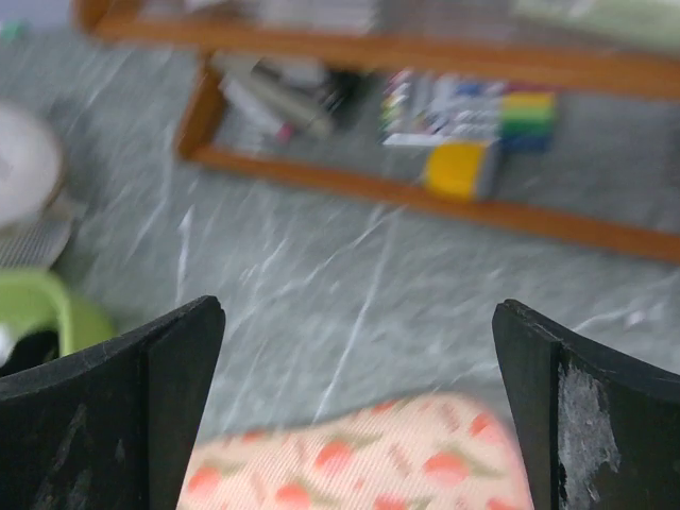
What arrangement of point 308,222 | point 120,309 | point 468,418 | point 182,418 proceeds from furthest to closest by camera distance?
point 120,309 > point 308,222 > point 468,418 > point 182,418

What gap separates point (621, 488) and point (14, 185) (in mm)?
556

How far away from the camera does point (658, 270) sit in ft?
1.094

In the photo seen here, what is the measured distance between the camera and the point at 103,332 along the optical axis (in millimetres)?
455

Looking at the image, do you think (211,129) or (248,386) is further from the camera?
(211,129)

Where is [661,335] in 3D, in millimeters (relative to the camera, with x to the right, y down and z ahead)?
(239, 60, 323)

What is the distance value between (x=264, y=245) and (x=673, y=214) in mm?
351

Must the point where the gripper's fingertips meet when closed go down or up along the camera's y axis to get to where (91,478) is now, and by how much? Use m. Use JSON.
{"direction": "down", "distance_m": 0.021}

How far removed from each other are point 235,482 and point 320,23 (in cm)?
34.9

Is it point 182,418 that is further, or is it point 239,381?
point 239,381

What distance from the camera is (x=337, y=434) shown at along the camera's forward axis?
0.356 metres

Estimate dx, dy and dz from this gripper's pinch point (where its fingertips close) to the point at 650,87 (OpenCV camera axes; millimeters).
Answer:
(151, -103, 70)

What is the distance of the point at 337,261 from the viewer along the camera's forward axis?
16.58 inches

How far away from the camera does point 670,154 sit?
0.348 m

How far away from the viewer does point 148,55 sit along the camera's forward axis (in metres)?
0.566

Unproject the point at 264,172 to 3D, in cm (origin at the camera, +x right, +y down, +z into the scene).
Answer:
(-7.1, -7.8, 44.2)

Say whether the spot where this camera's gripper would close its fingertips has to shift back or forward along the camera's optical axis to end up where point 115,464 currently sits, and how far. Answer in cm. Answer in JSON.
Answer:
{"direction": "back", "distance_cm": 5.8}

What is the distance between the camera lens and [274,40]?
0.986ft

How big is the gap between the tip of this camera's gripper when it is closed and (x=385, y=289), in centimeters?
25.3

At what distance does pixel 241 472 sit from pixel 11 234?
0.324 m

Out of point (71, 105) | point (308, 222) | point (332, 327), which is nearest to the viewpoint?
point (332, 327)

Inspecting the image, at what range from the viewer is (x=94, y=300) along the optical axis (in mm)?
500

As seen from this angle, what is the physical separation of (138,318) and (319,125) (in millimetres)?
262

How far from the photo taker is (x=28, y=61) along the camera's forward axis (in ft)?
2.081

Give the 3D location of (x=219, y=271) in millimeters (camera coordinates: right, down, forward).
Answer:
(-116, 16, 459)

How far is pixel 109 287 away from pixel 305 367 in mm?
236

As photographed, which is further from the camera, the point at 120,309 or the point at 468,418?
the point at 120,309
